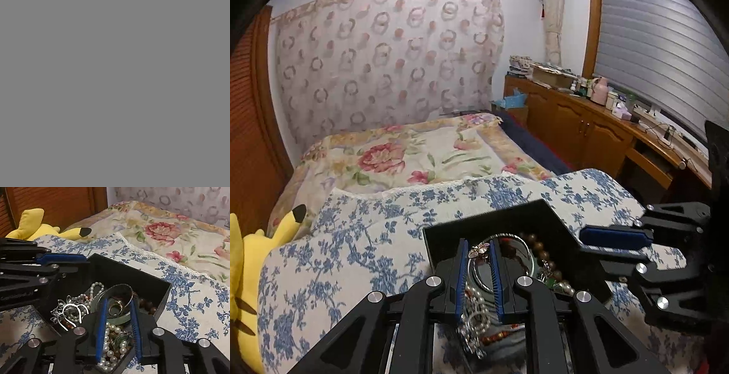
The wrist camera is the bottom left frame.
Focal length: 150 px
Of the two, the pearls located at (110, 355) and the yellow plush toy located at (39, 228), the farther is the yellow plush toy.
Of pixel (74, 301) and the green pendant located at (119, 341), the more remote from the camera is pixel (74, 301).
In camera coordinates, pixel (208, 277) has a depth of 597 mm.
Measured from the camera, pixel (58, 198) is 901 mm away.
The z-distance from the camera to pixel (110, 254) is 325 mm.
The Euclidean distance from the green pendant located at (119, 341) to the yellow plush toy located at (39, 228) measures 647 mm.
